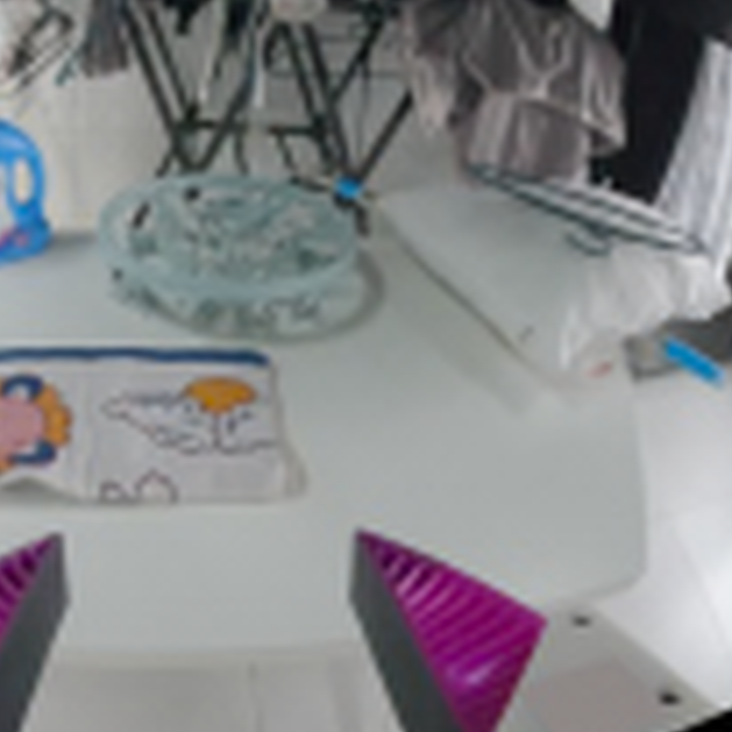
Operator: I'm trying to figure out if pixel 700,579 or pixel 522,209 is closer to the camera. Which? Tell me briefly.
Robot: Pixel 522,209 is closest.
Operator: depth check: pixel 31,252 vs pixel 223,600, which is farther
Tell me briefly.
Robot: Pixel 31,252 is more distant.
Operator: What's the z-distance of the white table at 486,444 from the camera? Tell me briefly.
Robot: The depth is 61.6 centimeters.
Operator: Between the pale patterned cloth at 124,429 and pixel 167,117, which is at greater depth? Tell me briefly.
Robot: The more distant is pixel 167,117.
Operator: What's the depth to pixel 593,10? Tell me briefly.
Robot: Pixel 593,10 sits about 183.6 centimeters away.
Operator: does pixel 60,465 exceed 20 centimeters in distance from the camera
Robot: Yes.
Operator: how far is it pixel 60,465 to pixel 593,10
Tell me briefly.
Robot: Roughly 219.5 centimeters.
